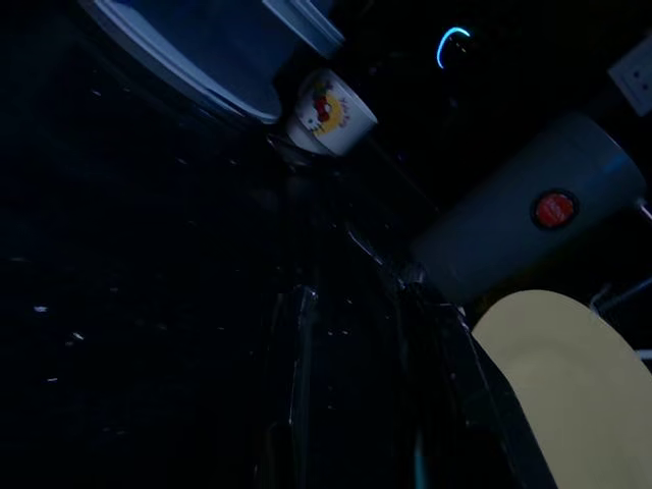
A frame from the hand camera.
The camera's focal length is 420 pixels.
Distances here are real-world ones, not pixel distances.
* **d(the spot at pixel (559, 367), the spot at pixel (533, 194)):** 25.3cm.
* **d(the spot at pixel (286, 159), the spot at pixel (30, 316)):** 32.2cm.
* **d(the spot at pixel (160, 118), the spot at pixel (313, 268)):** 15.5cm.
